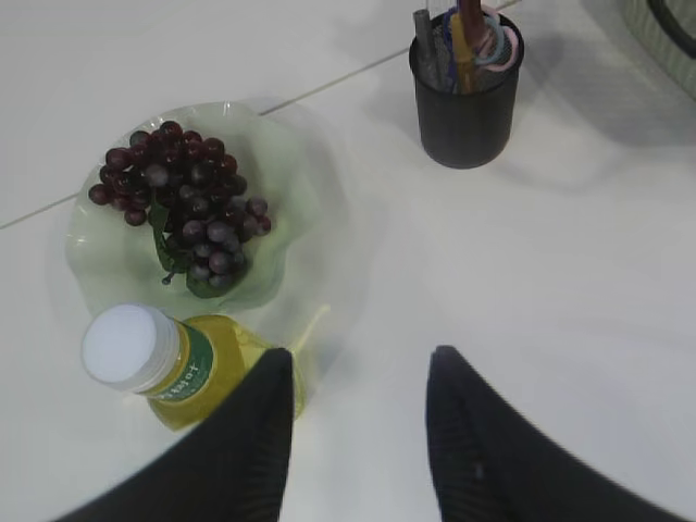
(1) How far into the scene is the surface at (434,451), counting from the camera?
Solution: 109 mm.
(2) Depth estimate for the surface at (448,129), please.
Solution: 426 mm, roughly.
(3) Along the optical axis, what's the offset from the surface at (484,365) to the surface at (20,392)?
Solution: By about 71 mm.
